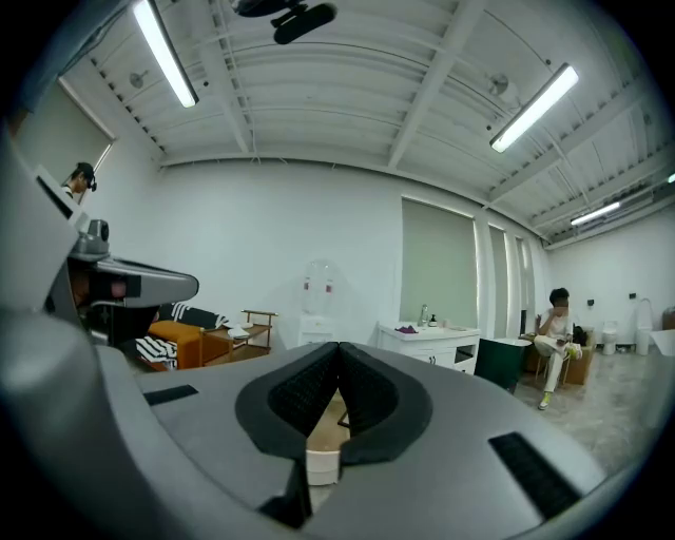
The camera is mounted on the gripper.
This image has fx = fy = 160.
<question>what depth is the surface at column 300, row 177 at
Round it. Tell me briefly.</question>
<answer>About 6 feet.</answer>
<question>what depth is the surface at column 408, row 328 at
Round it. Tell me briefly.</question>
<answer>About 4 feet.</answer>
<question>what depth is the surface at column 235, row 284 at
Round it. Tell me briefly.</question>
<answer>About 5 feet.</answer>
<question>what depth is the surface at column 471, row 251 at
Round it. Tell me briefly.</question>
<answer>About 7 feet.</answer>
